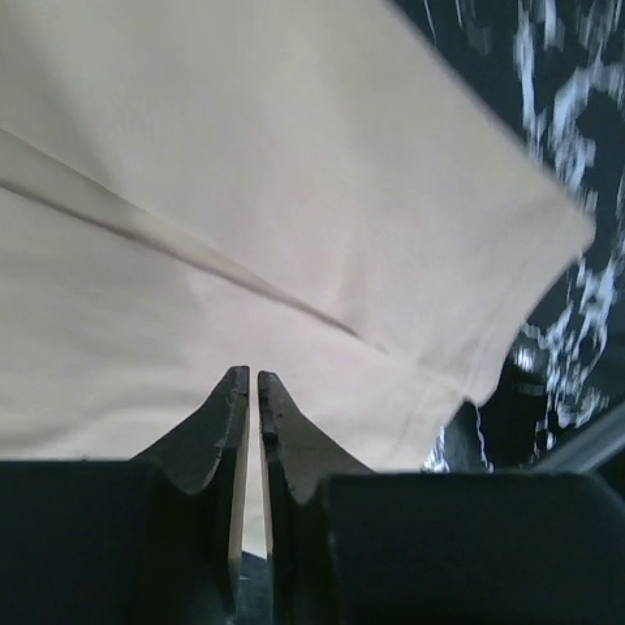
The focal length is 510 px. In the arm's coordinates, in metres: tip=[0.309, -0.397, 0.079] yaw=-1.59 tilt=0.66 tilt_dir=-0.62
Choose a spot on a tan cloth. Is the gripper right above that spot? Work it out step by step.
Tan cloth: at (111, 201)
Spot straight below the gripper: (196, 323)
Offset right in the image ≈ -0.028 m
Offset up in the image ≈ 0.047 m
Image right, in the arm's axes = (cos(yaw), sin(yaw)) = (cos(-1.59), sin(-1.59)) = (-0.019, -1.000)
Image up, in the arm's axes = (-sin(yaw), cos(yaw)) = (1.000, -0.019)
Move = offset right * image right + offset up * image up = -0.028 * (-0.019, -1.000) + 0.047 * (1.000, -0.019) = (0.048, 0.027) m
Goal = tip + move = (0.309, -0.397) + (0.048, 0.027) = (0.357, -0.370) m
Distance to move = sqrt(0.048^2 + 0.027^2) = 0.055 m
Lined up (within 0.02 m)? 0.055 >= 0.02, so no
